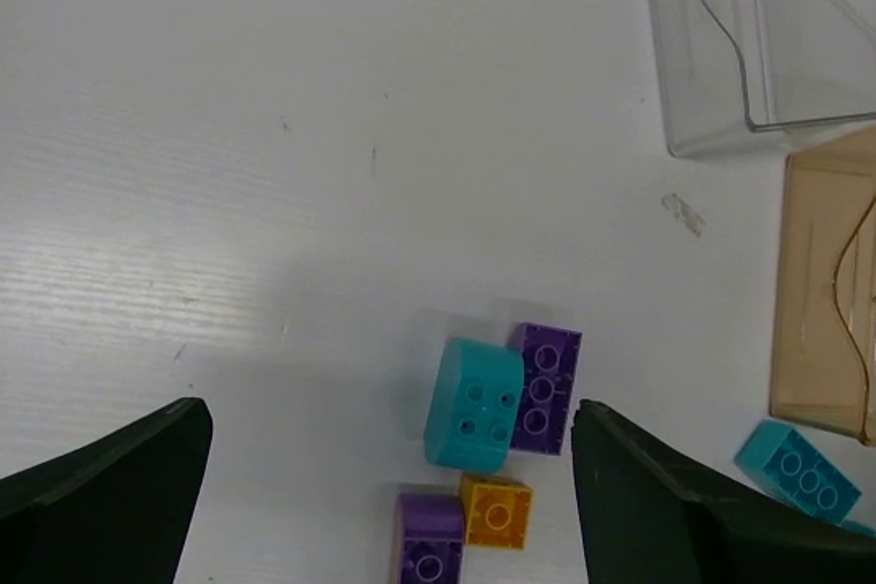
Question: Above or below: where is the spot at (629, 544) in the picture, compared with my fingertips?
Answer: below

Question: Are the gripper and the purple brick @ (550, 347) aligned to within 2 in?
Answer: no

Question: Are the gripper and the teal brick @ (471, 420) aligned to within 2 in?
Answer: no

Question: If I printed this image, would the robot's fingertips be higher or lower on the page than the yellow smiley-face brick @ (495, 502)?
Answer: higher

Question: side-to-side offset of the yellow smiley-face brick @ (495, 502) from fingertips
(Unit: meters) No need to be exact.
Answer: 0.05 m to the right

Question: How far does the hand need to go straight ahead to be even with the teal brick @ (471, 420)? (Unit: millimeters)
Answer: roughly 75 mm

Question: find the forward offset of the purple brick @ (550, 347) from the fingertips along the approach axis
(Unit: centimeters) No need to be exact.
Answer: roughly 12 cm

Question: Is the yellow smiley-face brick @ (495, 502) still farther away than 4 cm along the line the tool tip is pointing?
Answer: yes

